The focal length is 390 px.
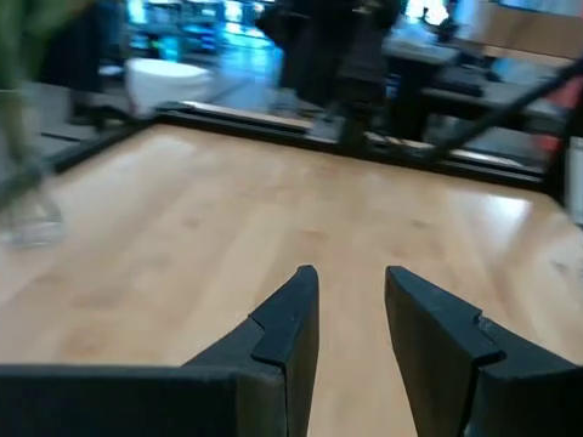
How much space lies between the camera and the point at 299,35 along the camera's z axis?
404 millimetres

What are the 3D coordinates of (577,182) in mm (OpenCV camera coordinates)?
(463, -58, 603)

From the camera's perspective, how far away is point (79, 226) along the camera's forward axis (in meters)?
0.426

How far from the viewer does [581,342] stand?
0.346m

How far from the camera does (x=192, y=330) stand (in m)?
0.315

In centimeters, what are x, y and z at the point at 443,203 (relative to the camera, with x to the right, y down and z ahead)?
(23.3, -2.3, 58.8)

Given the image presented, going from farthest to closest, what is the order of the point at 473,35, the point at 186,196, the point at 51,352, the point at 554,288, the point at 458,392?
the point at 473,35 → the point at 186,196 → the point at 554,288 → the point at 51,352 → the point at 458,392

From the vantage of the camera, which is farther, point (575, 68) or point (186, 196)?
point (575, 68)

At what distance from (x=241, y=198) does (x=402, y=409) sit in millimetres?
333

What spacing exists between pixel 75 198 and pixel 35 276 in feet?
0.483

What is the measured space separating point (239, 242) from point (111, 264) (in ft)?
0.415

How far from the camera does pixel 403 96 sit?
3.689ft

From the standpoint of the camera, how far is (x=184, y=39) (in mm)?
4670

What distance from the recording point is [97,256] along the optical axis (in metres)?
0.386

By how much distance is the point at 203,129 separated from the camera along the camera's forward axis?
2.457 feet

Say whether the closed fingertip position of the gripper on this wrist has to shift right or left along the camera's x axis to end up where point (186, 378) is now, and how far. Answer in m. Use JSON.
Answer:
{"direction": "left", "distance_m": 0.027}

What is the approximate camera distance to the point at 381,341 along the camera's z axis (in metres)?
0.324

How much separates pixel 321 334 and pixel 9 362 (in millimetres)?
221

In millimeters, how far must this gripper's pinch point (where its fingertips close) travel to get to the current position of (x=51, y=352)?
267

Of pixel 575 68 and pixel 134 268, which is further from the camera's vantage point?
pixel 575 68

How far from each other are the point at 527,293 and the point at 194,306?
344mm

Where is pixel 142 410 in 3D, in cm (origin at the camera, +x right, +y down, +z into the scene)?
(-1.4, 1.8, 3.7)

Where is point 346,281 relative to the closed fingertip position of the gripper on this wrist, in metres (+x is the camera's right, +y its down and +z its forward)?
(0.039, 0.043, 0.284)

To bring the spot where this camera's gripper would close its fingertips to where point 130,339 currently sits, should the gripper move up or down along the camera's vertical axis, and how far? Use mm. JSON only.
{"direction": "down", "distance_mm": 71}

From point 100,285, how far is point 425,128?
1.033m

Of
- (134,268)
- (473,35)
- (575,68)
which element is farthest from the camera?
(473,35)
